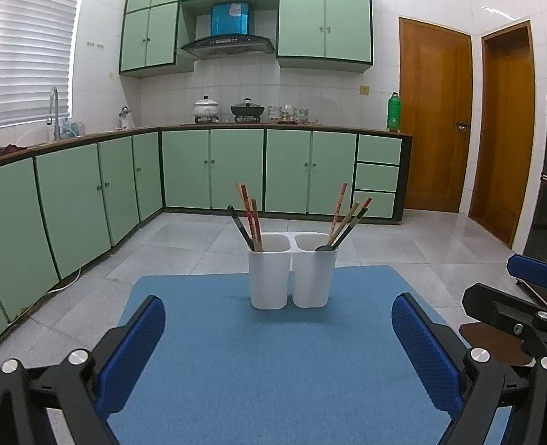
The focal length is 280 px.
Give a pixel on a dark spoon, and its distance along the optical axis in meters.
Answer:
(324,248), 0.434 meters

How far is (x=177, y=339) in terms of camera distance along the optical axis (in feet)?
1.31

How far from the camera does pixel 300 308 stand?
0.49m

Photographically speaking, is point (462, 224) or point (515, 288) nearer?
point (515, 288)

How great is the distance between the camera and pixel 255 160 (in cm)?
219.8

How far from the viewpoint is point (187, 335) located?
1.338ft

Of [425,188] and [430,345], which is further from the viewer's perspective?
[425,188]

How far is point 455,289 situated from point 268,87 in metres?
2.27

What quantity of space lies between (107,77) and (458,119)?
3396 millimetres

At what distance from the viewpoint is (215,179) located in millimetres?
2293

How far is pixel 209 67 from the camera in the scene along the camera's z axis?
95.44 inches

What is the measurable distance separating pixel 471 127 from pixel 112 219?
329.8cm

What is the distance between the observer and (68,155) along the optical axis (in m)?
1.18

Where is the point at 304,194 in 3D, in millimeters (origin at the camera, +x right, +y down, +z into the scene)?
(245, -226, 2250)

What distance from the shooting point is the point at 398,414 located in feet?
0.88

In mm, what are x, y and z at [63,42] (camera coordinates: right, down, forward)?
(-1582, -1324, 1340)

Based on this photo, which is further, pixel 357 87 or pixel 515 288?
pixel 357 87

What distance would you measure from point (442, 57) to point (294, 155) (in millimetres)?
1865

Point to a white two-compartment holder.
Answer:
(292,277)
